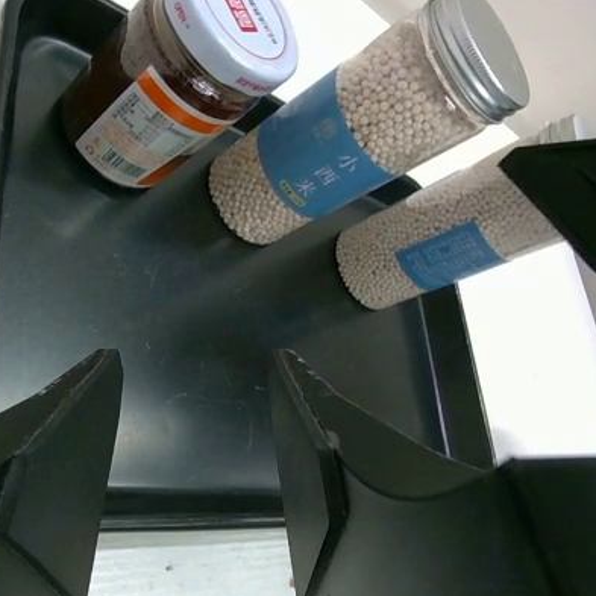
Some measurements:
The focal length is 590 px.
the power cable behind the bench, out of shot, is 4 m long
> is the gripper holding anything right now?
No, the jaws are open with nothing between them.
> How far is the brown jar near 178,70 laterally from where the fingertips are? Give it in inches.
Left: 0.3 inches
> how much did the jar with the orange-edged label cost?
Can't tell the price from the photo.
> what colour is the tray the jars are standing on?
Black
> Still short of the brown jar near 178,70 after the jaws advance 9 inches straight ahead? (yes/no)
No
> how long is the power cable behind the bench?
4 m
